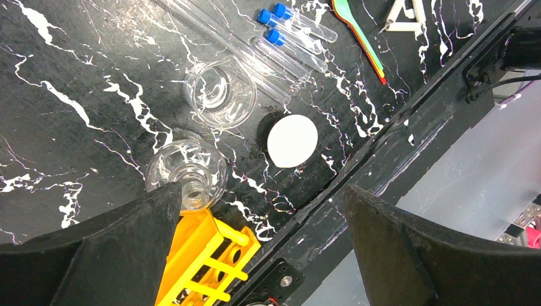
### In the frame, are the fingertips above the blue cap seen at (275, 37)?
No.

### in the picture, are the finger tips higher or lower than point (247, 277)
In the picture, the finger tips appear higher than point (247, 277).

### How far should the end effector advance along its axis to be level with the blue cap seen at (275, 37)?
Something like 20.3 cm.

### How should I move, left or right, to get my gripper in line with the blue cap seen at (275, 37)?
From what I can see, right.

